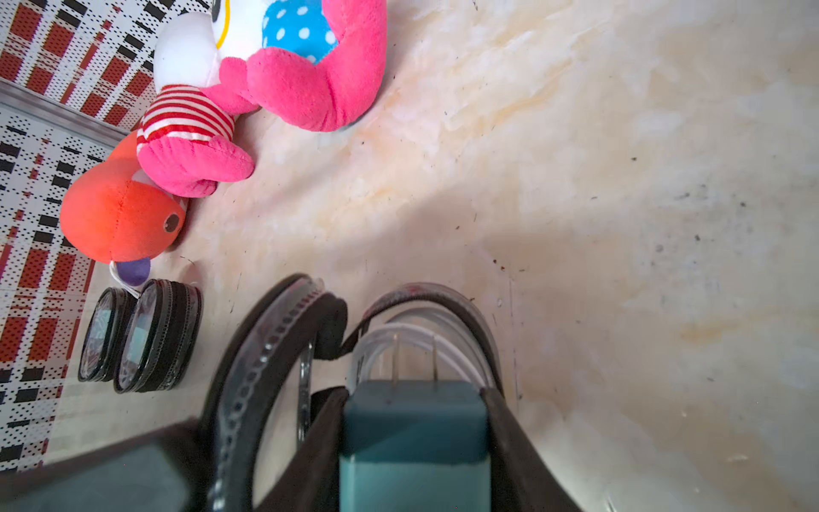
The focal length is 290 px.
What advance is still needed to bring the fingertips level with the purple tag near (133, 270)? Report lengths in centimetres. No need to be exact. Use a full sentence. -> Along where the gripper points, the separation between its tips and the purple tag near (133, 270) is 21 cm.
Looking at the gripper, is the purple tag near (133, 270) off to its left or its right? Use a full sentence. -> For alignment with the purple tag near (133, 270), the direction of travel is left.
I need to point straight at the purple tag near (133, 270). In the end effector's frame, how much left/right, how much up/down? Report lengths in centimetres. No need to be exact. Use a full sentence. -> The alignment correction needed for the purple tag near (133, 270) in gripper coordinates is 32 cm to the left and 7 cm down.
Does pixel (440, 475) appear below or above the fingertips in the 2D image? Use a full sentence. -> Pixel (440, 475) appears below the fingertips in the 2D image.
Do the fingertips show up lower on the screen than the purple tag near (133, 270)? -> Yes.
